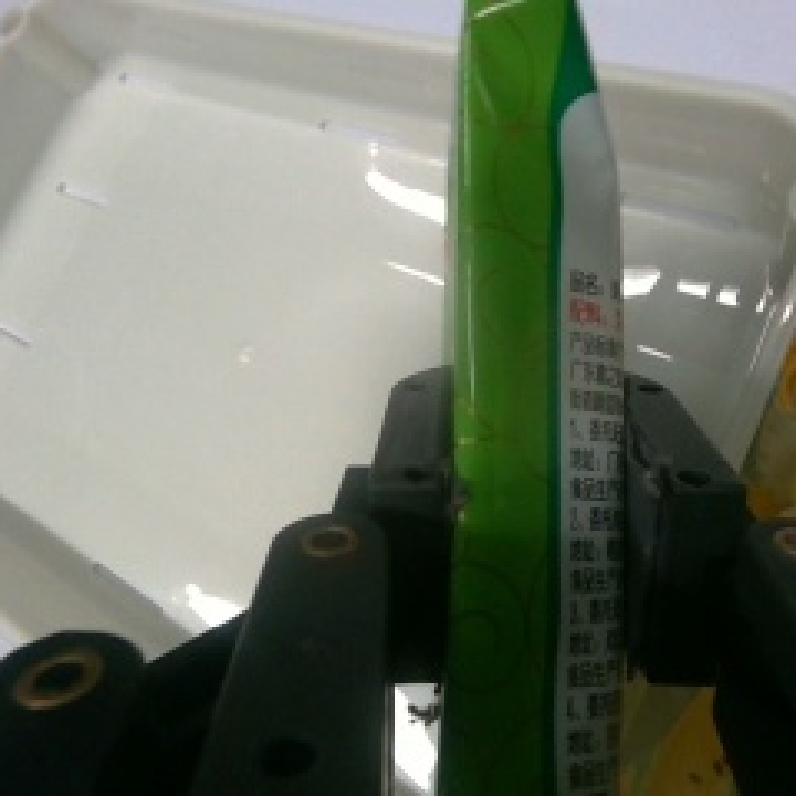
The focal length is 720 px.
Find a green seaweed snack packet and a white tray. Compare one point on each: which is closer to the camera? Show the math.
Green seaweed snack packet: pixel (529, 731), depth ~ 7.7 cm
White tray: pixel (140, 316), depth ~ 27.0 cm
Comparison: 7.7 < 27.0
Closer to the camera: green seaweed snack packet
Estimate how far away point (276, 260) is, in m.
0.26
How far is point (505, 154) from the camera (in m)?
0.08
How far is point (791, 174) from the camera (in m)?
0.17
